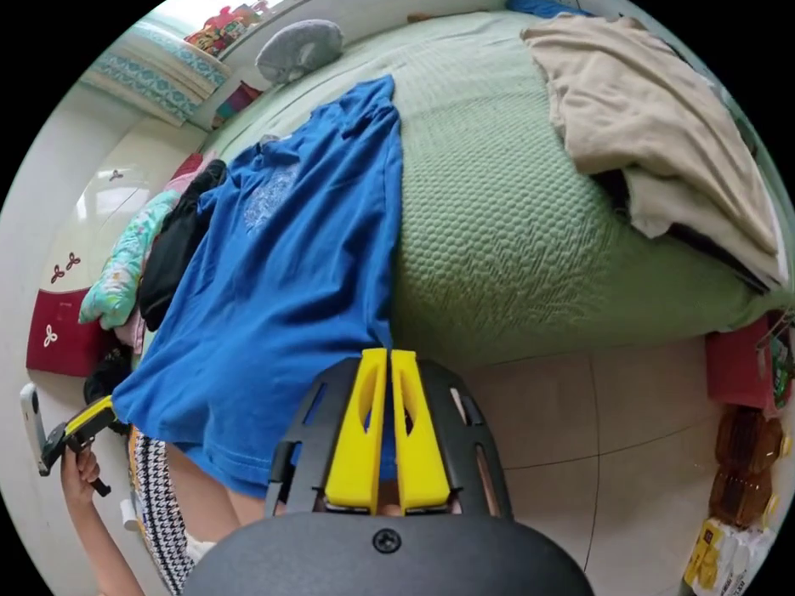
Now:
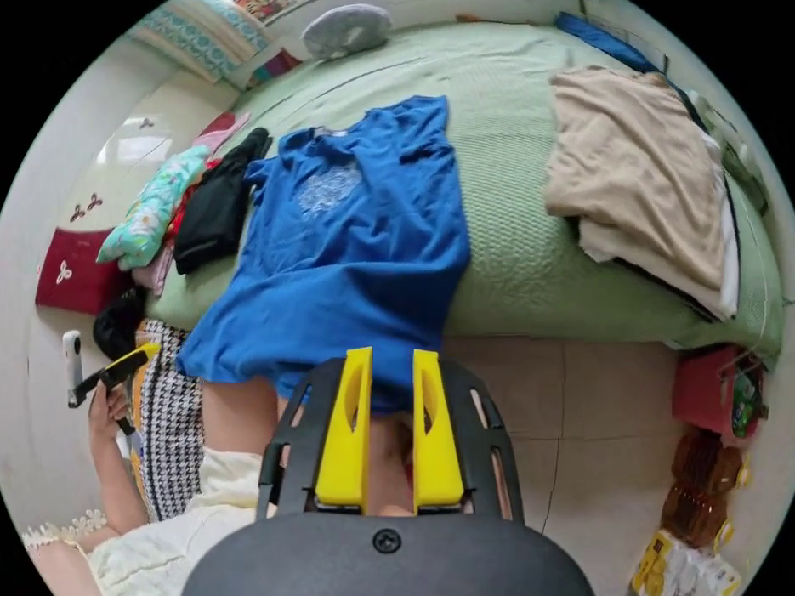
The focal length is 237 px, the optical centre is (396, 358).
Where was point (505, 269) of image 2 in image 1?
[527, 269]
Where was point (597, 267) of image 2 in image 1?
[650, 246]
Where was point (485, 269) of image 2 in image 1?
[496, 272]
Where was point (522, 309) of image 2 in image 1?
[559, 324]
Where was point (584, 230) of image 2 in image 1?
[637, 189]
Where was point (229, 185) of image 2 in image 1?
[183, 227]
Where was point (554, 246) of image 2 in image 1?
[592, 222]
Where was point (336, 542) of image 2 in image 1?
on the gripper
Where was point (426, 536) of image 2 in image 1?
on the gripper
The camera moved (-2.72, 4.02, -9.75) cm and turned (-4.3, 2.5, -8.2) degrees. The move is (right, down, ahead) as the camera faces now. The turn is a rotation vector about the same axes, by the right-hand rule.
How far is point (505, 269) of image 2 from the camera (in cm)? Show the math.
Same point in image 1: (527, 269)
Lens distortion: too large to triangulate
Estimated depth ≈ 25.1 cm
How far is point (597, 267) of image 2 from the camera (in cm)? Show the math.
Same point in image 1: (650, 246)
Lens distortion: too large to triangulate
Estimated depth ≈ 20.8 cm
